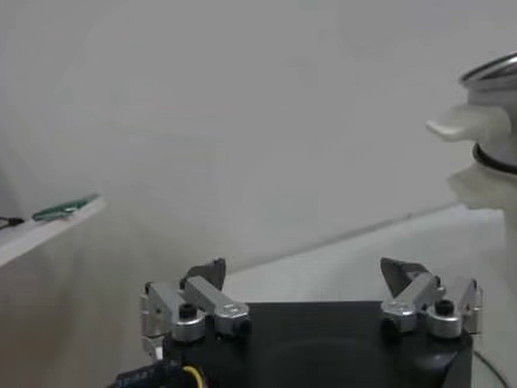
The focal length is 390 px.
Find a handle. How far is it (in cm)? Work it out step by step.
Position in the image: (475, 123)
Edge pixels: (430, 120), (510, 126)
Size in pixels = √((510 − 430)² + (126 − 120)²) = 80 px
Actual size ≈ 6.5 cm
Depth = focal length × actual size ÷ size in pixels = 390 × 6.5 ÷ 80 = 31.7 cm
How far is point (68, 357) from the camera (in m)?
0.774
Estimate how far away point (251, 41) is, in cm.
61.0
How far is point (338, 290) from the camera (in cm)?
50.5
